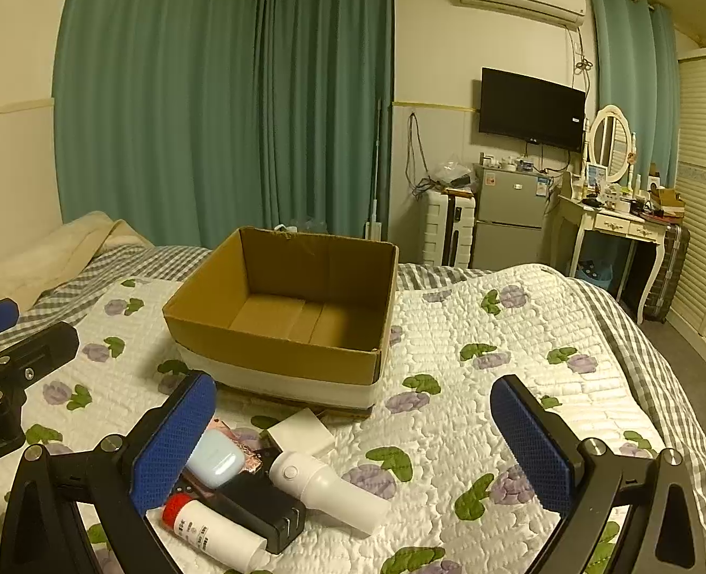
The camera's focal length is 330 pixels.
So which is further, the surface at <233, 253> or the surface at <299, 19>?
the surface at <299, 19>
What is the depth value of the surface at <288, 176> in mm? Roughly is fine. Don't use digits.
two thousand two hundred ninety-nine millimetres
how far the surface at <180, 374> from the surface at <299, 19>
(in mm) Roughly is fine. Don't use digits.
two thousand four hundred eighty-seven millimetres
